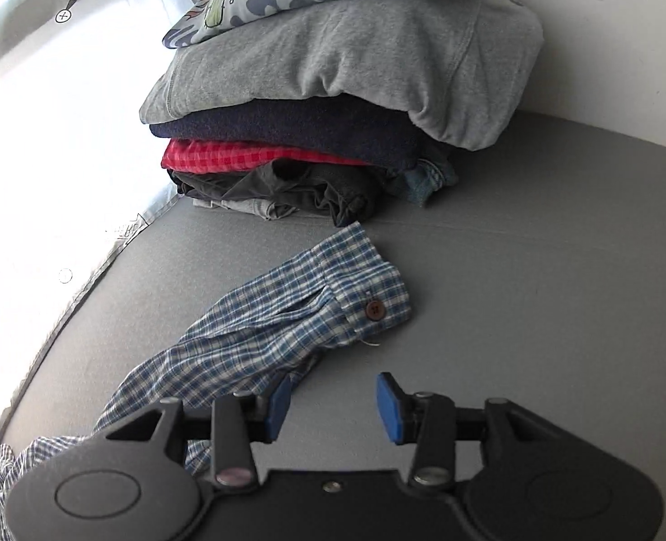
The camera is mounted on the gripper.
Can you see whether the point at (119, 123) or the point at (353, 141) is farther from the camera?
(A) the point at (353, 141)
(B) the point at (119, 123)
(B) the point at (119, 123)
The point at (214, 295) — depth?
(A) 12.5 in
(B) 19.9 in
(A) 12.5 in
dist the point at (337, 189) to the point at (214, 295)?
(A) 1.2 in
(B) 3.6 in
(C) 2.1 in
(D) 6.2 in
(D) 6.2 in
Tell me the distance from the camera to the point at (558, 176).
(A) 2.2 in
(B) 4.6 in
(C) 9.8 in
(C) 9.8 in
